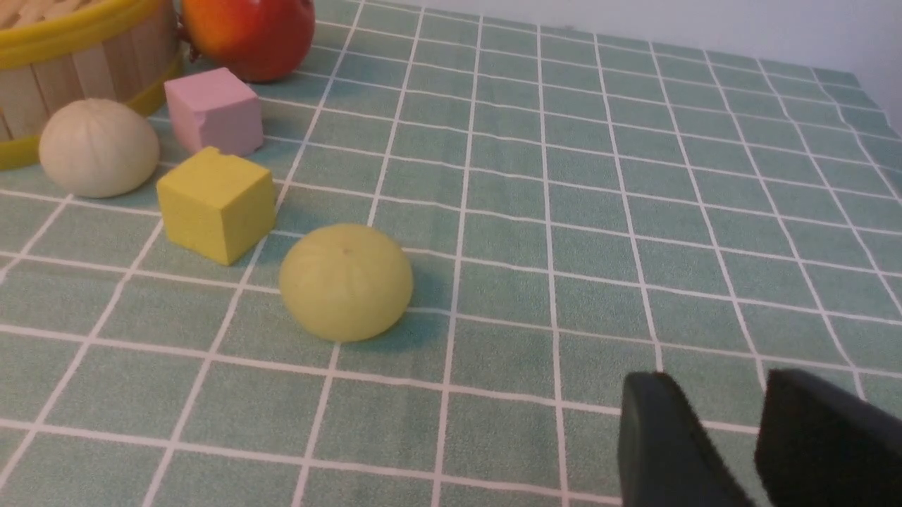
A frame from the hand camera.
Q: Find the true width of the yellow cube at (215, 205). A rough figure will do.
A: 2 inches
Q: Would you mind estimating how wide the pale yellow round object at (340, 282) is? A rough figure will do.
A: 2 inches
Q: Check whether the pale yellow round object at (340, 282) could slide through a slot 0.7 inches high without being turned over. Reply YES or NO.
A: NO
